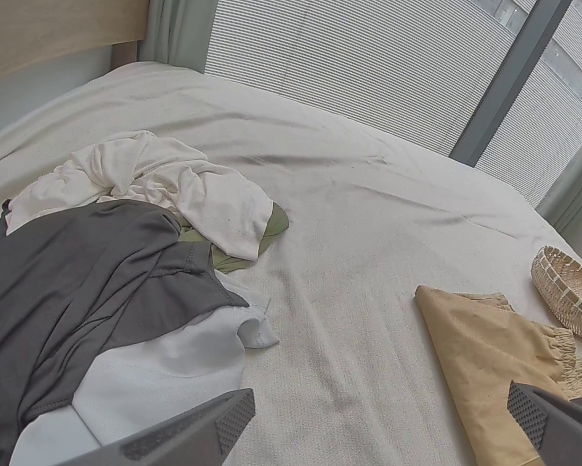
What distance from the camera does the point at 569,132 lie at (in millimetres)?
1028

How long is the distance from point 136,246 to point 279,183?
29.1 centimetres

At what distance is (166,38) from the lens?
93.6 centimetres

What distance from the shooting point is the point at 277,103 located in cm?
93.3

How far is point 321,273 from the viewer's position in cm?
35.2

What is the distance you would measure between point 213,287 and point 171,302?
42 millimetres

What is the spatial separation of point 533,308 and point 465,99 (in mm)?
1215

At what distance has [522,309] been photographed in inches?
14.48

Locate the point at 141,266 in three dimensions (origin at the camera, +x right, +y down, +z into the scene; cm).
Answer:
(-13.6, 2.8, 24.3)

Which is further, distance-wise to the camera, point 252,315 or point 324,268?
point 324,268

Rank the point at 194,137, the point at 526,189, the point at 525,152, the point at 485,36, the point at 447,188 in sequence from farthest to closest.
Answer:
the point at 526,189
the point at 525,152
the point at 485,36
the point at 447,188
the point at 194,137

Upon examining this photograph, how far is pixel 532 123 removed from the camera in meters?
1.050

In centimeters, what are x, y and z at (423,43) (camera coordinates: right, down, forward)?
(53.5, -88.0, 100.9)

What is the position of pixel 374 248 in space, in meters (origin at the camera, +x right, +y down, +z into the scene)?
(0.130, 0.023, 0.418)

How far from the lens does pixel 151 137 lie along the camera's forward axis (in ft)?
1.237

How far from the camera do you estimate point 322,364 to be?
0.253 metres

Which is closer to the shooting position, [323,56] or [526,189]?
[323,56]

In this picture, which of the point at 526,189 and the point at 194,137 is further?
the point at 526,189

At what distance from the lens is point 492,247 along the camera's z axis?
53.1 cm

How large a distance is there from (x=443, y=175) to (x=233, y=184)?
776 mm

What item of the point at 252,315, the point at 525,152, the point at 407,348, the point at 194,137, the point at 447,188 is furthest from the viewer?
the point at 525,152

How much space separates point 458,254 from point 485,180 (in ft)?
3.028
